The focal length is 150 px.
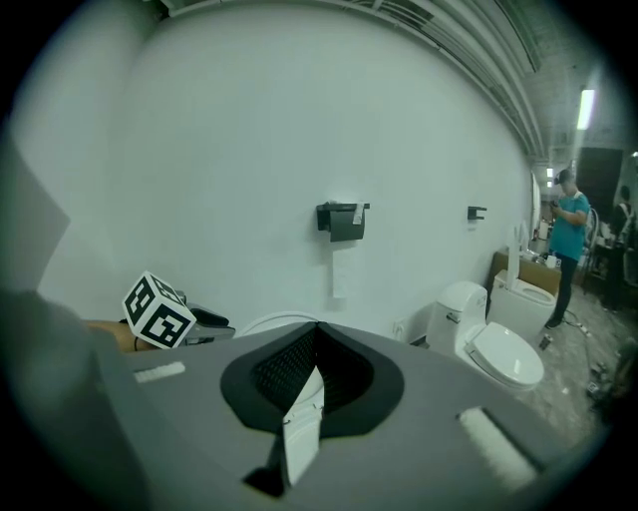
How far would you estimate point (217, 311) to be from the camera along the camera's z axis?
1.854ft

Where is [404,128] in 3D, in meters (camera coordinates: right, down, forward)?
(0.423, -0.612, 0.562)

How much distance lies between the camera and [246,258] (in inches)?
21.71

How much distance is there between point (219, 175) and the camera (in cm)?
45.7

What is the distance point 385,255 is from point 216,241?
73.2 cm

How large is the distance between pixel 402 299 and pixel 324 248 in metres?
0.578

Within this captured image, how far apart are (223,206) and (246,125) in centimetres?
31.8

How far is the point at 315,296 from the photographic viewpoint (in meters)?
0.655

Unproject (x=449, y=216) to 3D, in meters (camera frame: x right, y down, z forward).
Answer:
(0.805, -0.222, 0.749)

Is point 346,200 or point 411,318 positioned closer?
point 346,200

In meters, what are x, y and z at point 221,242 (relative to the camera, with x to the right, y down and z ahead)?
(-0.367, -0.038, 0.514)

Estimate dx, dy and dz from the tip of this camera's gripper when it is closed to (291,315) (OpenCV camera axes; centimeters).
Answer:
(-6.6, 11.8, 27.6)

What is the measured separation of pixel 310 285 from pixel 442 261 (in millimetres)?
855

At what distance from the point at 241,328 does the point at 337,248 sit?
22.26 inches

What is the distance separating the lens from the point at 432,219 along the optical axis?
0.717m

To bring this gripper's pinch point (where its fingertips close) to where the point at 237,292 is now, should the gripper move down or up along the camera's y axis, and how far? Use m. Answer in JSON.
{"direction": "down", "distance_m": 0.117}

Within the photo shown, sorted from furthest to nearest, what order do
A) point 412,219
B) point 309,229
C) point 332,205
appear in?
point 412,219
point 309,229
point 332,205

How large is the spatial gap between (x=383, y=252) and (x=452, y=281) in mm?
759

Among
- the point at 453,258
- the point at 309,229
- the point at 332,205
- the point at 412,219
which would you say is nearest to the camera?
the point at 332,205

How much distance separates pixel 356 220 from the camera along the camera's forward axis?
0.507 metres

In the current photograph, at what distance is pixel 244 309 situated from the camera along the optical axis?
1.948ft

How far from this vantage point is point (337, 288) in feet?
1.970

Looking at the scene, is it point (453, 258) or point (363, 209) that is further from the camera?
point (453, 258)

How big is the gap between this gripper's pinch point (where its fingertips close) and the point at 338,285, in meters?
0.508

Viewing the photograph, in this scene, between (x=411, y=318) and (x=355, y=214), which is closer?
(x=355, y=214)

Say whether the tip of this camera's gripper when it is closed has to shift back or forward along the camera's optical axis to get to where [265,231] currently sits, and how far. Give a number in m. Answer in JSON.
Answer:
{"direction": "forward", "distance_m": 0.439}

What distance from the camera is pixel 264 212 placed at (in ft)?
1.734
